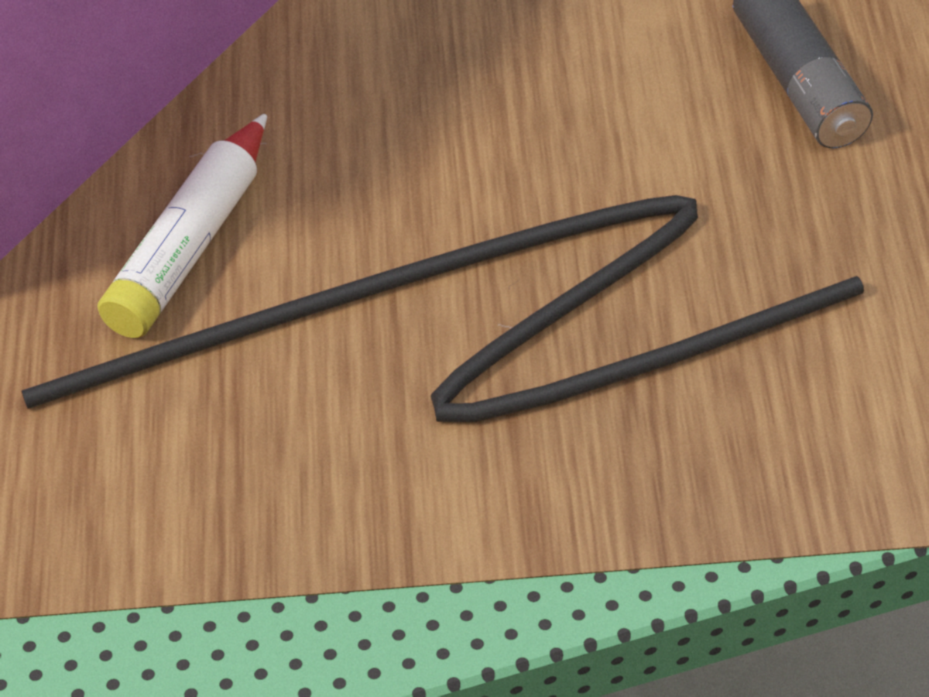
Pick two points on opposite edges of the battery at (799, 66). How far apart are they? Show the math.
Real size ≈ 2.1 cm
Opposite edges: (778, 81), (830, 46)
Apparent size = √((830 - 778)² + (81 - 46)²) = 63 px
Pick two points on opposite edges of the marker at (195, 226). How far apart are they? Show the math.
Real size ≈ 1.7 cm
Opposite edges: (167, 206), (211, 238)
Apparent size = √((211 - 167)² + (238 - 206)²) = 54 px
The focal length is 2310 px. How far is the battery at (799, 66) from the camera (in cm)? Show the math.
Distance from the camera = focal length × real size / apparent size = 2310 × 2.1 / 63 = 77.0 cm
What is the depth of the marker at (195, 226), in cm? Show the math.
Distance from the camera = focal length × real size / apparent size = 2310 × 1.7 / 54 = 72.7 cm
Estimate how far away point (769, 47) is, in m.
0.791
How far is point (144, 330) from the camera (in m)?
0.729
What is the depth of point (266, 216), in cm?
76.9
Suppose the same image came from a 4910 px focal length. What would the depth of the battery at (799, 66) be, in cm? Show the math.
Distance from the camera = focal length × real size / apparent size = 4910 × 2.1 / 63 = 163.7 cm
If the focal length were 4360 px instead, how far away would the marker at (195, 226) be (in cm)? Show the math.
Distance from the camera = focal length × real size / apparent size = 4360 × 1.7 / 54 = 137.3 cm
